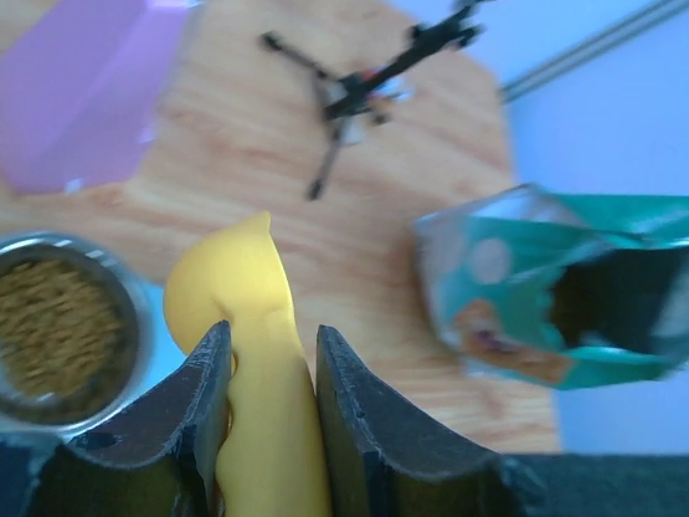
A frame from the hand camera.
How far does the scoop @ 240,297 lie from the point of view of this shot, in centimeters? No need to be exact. 16 cm
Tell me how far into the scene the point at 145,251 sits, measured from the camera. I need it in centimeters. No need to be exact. 44 cm
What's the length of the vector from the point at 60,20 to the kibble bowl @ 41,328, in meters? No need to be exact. 0.20 m
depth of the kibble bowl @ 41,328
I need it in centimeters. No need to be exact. 34 cm
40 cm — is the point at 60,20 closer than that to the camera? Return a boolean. true
